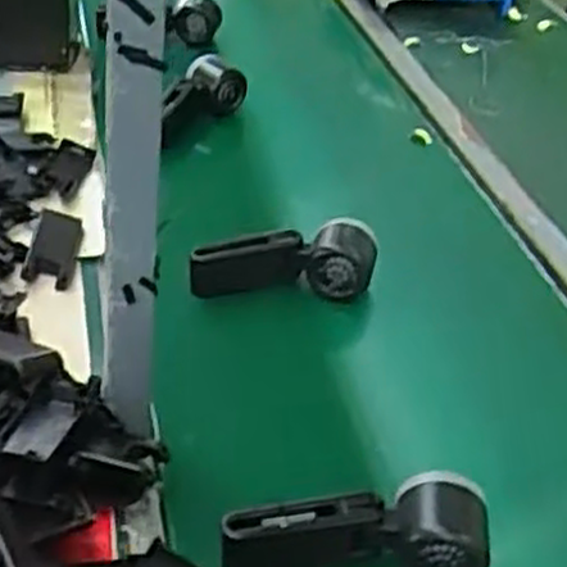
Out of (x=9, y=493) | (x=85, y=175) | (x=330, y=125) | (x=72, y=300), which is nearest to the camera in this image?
(x=9, y=493)

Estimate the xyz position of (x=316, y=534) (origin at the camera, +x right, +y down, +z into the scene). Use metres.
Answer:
(0.020, 0.154, 0.625)

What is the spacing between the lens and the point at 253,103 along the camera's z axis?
114.8 centimetres

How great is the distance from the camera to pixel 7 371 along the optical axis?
652mm

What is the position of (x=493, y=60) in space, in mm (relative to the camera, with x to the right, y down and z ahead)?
(276, -293, 1314)

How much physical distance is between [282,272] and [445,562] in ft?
1.065

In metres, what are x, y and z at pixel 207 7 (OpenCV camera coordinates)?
(-0.098, -0.357, 1.272)

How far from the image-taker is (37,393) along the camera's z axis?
652 millimetres

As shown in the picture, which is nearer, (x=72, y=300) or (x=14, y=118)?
(x=72, y=300)

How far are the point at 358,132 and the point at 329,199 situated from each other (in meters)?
0.116

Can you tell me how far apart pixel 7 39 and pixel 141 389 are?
2.048 feet

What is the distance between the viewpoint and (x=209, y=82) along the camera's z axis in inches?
43.79

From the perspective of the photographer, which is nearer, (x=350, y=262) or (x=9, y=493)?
(x=9, y=493)

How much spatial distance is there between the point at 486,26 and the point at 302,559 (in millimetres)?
969

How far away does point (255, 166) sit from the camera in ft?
3.818

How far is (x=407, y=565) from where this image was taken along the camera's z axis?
62.9 centimetres

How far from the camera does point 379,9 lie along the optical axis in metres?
1.420

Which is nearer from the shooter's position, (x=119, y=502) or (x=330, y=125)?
(x=119, y=502)

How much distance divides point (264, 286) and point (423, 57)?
600 mm

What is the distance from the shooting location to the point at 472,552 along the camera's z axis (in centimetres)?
61.5

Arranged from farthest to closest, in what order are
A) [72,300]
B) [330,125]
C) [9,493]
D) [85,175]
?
[330,125], [85,175], [72,300], [9,493]

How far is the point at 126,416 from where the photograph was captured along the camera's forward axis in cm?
66.9

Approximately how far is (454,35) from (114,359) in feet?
2.820
